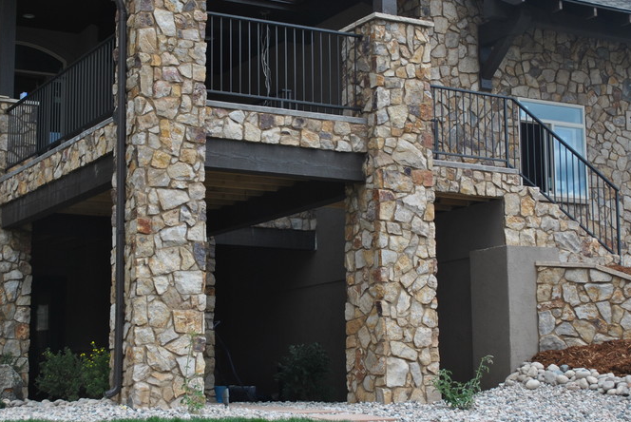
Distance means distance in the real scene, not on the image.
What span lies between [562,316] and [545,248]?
2.82ft

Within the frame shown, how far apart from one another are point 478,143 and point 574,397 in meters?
4.49

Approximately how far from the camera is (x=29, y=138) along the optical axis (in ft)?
47.9

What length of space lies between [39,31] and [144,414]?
11117 millimetres

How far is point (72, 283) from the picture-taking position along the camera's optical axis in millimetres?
19061

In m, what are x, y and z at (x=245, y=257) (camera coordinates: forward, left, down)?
(18.32, 1.23, 0.81)

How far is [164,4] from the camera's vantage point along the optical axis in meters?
10.3

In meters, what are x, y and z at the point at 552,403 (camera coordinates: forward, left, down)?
(10.73, -2.40, 1.95)

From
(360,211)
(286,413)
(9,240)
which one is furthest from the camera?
(9,240)

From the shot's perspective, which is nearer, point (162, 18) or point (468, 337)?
point (162, 18)

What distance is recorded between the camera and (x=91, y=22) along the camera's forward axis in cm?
1818

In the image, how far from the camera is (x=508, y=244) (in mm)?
12858

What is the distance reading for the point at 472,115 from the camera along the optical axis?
49.0 feet

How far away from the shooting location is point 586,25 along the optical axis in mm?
15476

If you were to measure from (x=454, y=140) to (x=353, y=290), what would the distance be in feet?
13.0

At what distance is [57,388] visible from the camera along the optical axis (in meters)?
12.7

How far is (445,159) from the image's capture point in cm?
1425

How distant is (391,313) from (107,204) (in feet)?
14.9

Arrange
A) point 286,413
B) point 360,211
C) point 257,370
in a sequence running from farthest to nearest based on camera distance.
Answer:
point 257,370 > point 360,211 > point 286,413

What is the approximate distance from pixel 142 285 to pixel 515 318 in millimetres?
4792

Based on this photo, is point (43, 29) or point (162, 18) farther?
point (43, 29)

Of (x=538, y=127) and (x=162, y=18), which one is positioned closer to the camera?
(x=162, y=18)

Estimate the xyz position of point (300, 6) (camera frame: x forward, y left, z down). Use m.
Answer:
(16.52, 0.23, -3.25)
